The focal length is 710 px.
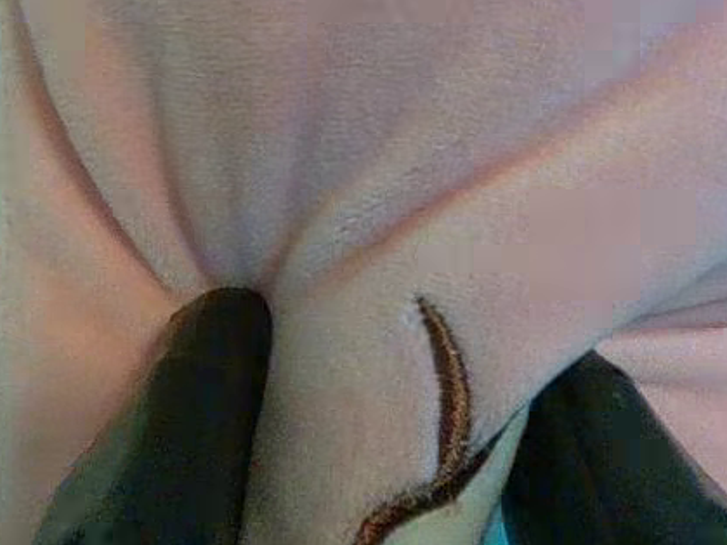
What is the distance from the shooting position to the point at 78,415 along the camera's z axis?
9.3 centimetres

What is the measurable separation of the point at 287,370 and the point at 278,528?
17mm

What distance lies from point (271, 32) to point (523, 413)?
4.6 cm

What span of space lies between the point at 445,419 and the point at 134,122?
2.07 inches

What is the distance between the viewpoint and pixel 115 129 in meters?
0.088

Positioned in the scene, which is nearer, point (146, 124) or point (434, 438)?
point (434, 438)

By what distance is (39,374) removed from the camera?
0.094 m

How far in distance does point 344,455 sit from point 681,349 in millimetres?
55

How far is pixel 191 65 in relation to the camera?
0.080 metres

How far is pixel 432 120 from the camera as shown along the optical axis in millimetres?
72

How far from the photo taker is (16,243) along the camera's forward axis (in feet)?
0.313

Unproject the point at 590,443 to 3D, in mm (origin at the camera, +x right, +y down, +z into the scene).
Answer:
(20, 15, 64)

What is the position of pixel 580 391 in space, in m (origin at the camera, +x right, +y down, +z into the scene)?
(0.020, 0.011, 0.068)

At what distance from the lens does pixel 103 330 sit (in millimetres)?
94

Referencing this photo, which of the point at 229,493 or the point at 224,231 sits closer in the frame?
the point at 229,493

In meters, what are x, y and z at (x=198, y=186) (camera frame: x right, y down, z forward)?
(-0.021, -0.011, 0.087)

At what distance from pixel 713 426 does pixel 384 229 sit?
62mm

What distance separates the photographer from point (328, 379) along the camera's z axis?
71mm

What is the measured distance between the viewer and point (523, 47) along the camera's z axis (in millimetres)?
68
